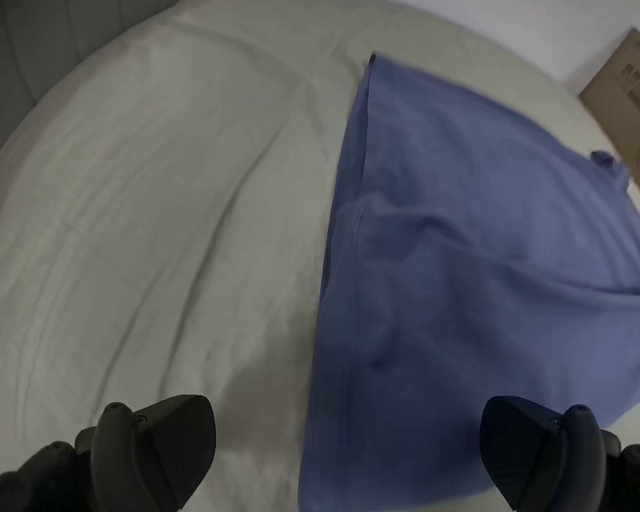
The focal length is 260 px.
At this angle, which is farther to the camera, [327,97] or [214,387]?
[327,97]

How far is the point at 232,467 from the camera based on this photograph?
7.9cm

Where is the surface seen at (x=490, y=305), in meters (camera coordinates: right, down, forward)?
(0.103, 0.029, 0.132)

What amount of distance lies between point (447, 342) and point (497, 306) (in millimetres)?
45

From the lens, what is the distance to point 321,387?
0.10 meters

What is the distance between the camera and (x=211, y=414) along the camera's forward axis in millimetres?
98

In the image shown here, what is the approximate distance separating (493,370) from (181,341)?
0.532 feet

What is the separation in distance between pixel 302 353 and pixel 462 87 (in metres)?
0.32

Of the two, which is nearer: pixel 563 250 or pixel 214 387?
pixel 214 387

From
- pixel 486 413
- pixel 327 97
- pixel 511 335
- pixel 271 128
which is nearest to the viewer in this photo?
pixel 486 413

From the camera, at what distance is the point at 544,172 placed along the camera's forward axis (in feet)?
0.57

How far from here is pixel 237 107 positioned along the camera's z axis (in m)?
0.17

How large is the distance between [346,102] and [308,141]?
0.192ft

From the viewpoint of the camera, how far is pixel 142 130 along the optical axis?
15.3cm

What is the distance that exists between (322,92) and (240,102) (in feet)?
0.21

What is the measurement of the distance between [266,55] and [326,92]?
9.8 cm

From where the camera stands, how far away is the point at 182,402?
0.281 ft

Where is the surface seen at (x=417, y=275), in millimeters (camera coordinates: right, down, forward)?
(48, 9, 121)

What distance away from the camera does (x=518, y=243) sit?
0.432 ft

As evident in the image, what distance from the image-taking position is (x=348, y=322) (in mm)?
108

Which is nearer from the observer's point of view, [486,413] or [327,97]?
[486,413]

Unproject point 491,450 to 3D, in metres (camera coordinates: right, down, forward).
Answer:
(0.072, 0.083, 0.072)

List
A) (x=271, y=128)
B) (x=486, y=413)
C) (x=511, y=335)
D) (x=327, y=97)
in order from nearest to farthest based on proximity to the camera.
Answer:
1. (x=486, y=413)
2. (x=511, y=335)
3. (x=271, y=128)
4. (x=327, y=97)
